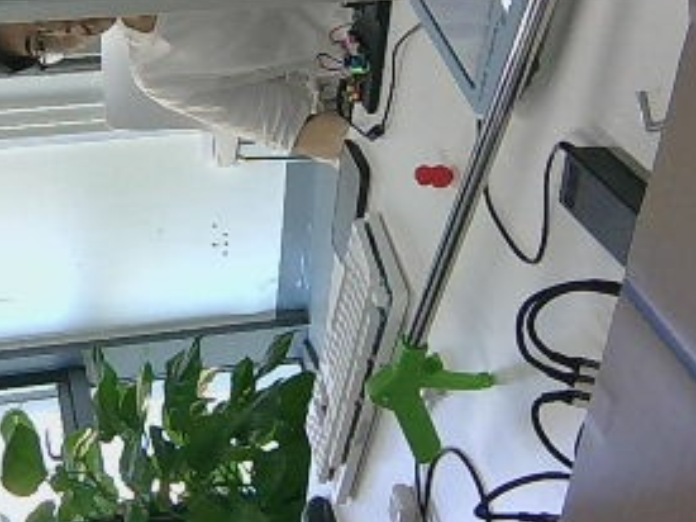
Guess how far the spot at pixel column 294, row 95 is from the lens.
1) 10.4 ft 2) 18.6 ft 3) 5.9 ft
-> 3
Guess how far the spot at pixel column 353, row 105 is from the lens.
1) 4.5 ft 2) 8.1 ft 3) 2.5 ft
-> 1
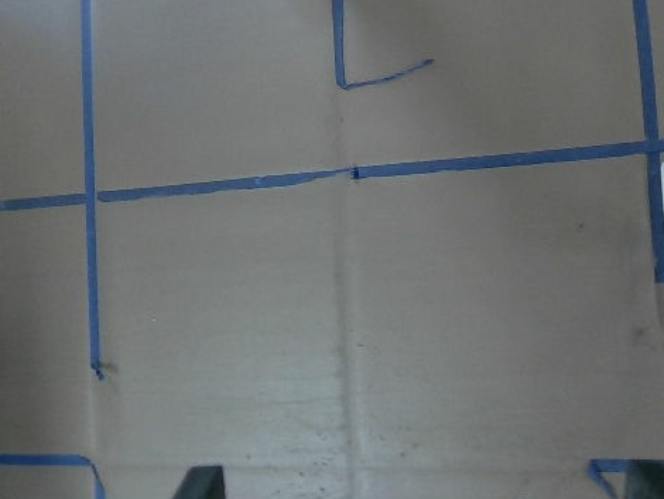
Guess how far the spot at pixel column 500, row 216 is from the lens.
1) 0.4 ft 2) 0.6 ft 3) 1.7 ft 4) 1.0 ft
-> 3
Guess how far the spot at pixel column 156, row 3 is from the lens.
1) 3.9 ft 2) 2.0 ft
-> 2
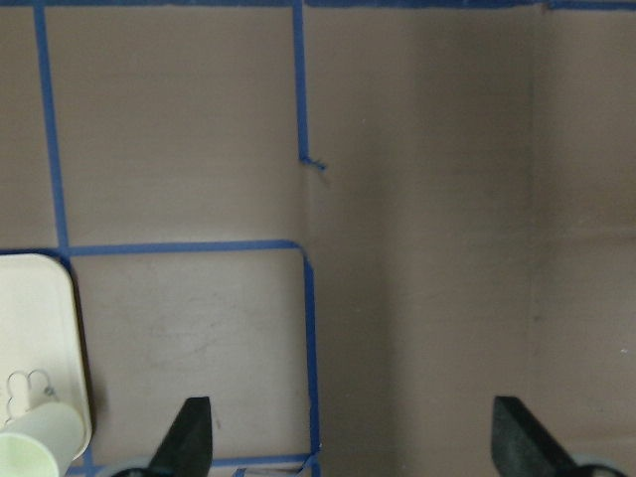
Guess how far the spot at pixel column 465, row 399 is from the lens.
1) 2.5 ft 2) 1.7 ft 3) 3.8 ft 4) 5.9 ft
-> 2
Guess how far the spot at pixel column 213, row 226 is from the lens.
1) 1.5 ft 2) 15.8 ft 3) 7.3 ft 4) 3.3 ft
-> 1
